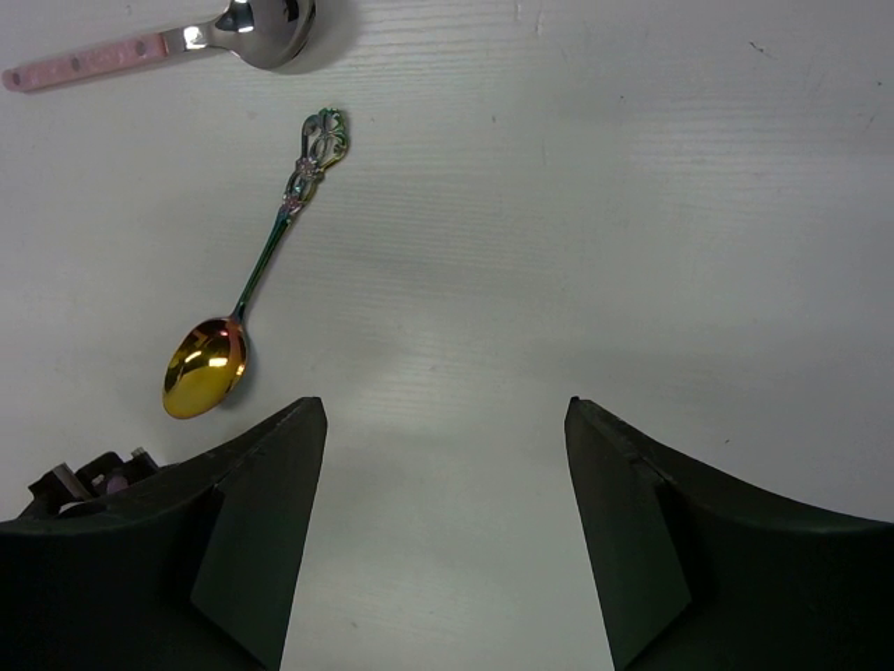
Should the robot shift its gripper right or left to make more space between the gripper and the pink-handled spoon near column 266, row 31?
right

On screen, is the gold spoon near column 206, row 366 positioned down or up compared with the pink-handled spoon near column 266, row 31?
down

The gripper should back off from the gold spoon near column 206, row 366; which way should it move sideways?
right

